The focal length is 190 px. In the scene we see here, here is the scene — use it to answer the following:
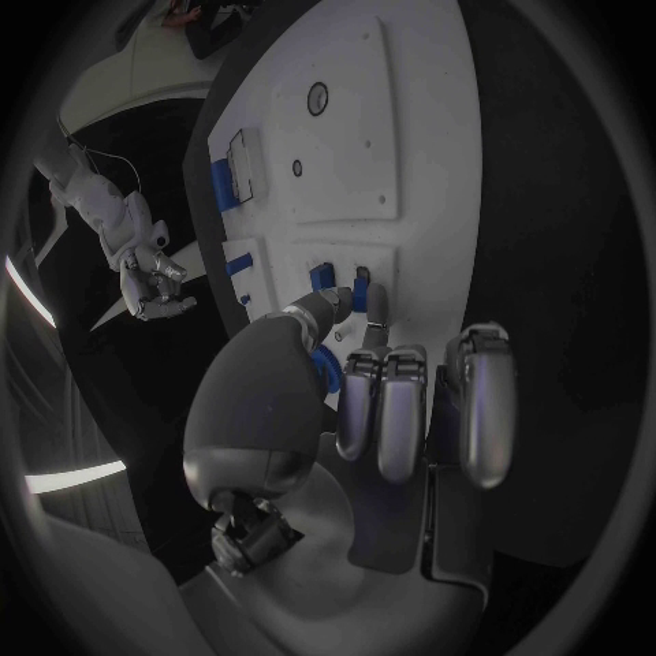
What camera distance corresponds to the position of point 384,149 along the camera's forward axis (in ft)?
0.308

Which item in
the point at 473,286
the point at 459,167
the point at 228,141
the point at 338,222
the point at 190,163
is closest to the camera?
the point at 459,167

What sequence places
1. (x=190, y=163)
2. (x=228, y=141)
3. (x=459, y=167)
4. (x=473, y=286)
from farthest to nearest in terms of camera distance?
(x=190, y=163) → (x=228, y=141) → (x=473, y=286) → (x=459, y=167)

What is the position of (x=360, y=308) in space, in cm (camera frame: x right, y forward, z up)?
(2.2, 14.1, 1.2)

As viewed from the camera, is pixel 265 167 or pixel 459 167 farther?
pixel 265 167

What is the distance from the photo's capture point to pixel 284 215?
7.43 inches

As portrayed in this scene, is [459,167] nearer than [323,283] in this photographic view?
Yes

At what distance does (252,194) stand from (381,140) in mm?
154

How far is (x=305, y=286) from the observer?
0.654ft

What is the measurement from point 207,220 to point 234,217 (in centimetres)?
21.3

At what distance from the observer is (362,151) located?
103mm

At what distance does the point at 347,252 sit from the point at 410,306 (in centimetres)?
6.0

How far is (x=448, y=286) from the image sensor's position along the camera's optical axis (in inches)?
4.36

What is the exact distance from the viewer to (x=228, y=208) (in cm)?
23.1

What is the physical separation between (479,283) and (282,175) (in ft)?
0.602

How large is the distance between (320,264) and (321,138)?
0.088 m

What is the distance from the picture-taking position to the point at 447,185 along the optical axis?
86 mm

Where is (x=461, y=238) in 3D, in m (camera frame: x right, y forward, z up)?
(0.080, 0.094, 0.044)

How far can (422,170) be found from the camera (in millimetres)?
92

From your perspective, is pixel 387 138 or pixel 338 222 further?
pixel 338 222

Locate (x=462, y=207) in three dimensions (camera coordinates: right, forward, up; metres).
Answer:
(0.077, 0.086, 0.057)

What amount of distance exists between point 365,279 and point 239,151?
7.64 inches

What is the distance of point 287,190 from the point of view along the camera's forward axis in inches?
6.38
